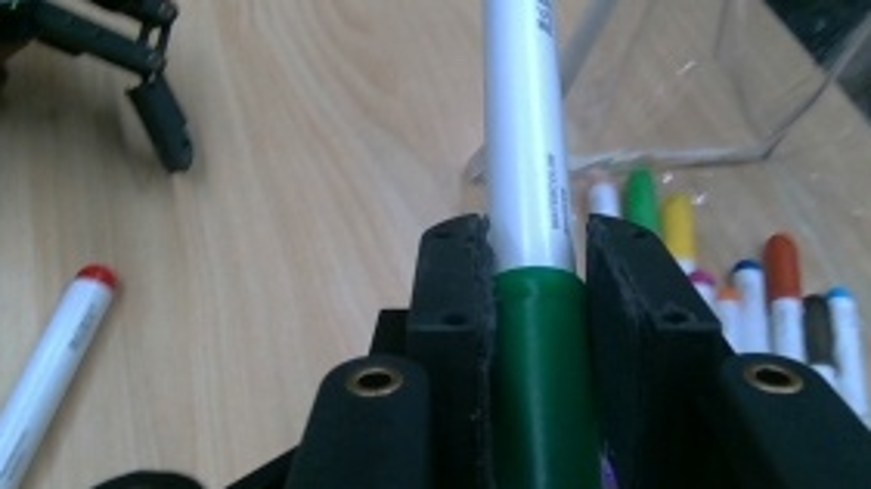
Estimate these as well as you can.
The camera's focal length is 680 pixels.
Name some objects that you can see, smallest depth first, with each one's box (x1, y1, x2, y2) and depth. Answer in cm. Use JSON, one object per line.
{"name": "orange marker", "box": [713, 288, 744, 353], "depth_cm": 32.4}
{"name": "blue marker", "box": [732, 260, 769, 353], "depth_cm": 33.7}
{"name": "blue marker", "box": [828, 288, 871, 427], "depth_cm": 34.3}
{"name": "yellow marker", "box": [660, 195, 697, 275], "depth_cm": 35.0}
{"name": "red marker", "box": [763, 232, 806, 362], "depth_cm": 35.5}

